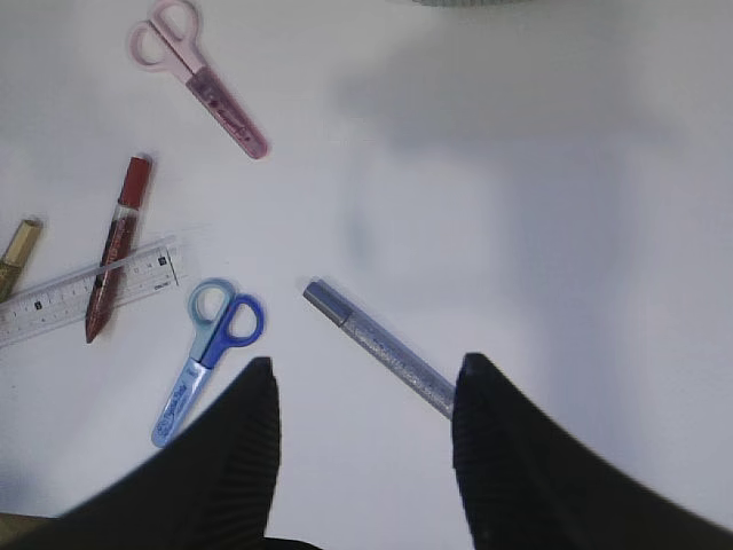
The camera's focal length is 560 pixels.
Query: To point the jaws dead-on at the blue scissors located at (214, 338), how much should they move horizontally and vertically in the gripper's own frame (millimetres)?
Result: 95 millimetres to the left, 134 millimetres down
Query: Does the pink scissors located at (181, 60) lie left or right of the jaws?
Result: Left
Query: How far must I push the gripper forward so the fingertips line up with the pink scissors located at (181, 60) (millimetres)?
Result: 297 millimetres
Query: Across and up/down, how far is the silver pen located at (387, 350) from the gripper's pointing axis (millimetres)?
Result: 19 millimetres to the right, 125 millimetres down
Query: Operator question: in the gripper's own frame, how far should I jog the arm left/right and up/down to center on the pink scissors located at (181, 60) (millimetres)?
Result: 114 millimetres to the left, 35 millimetres up
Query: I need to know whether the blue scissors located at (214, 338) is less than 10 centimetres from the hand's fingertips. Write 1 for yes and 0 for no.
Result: 0
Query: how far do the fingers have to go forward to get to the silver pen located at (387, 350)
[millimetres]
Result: 193 millimetres
